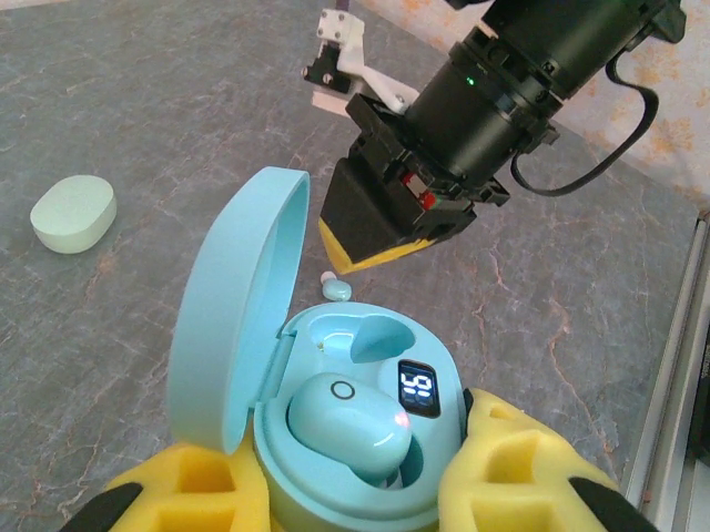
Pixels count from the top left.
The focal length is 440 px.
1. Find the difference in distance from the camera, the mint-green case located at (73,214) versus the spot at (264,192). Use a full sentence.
The front-to-back separation from the spot at (264,192) back to the mint-green case located at (73,214) is 0.215 m.
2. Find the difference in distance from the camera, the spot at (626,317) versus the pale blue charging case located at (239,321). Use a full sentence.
The front-to-back separation from the pale blue charging case located at (239,321) back to the spot at (626,317) is 0.331 m.
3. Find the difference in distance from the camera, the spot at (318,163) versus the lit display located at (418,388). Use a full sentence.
The front-to-back separation from the lit display located at (418,388) back to the spot at (318,163) is 0.332 m.
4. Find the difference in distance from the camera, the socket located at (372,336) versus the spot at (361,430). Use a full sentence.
The front-to-back separation from the spot at (361,430) back to the socket located at (372,336) is 0.040 m.
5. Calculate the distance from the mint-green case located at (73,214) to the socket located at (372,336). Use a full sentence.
The distance of the mint-green case located at (73,214) from the socket located at (372,336) is about 0.266 m.
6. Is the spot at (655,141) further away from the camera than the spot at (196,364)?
yes
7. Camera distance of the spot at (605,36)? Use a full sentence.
The distance from the camera to the spot at (605,36) comes out to 0.175 m.
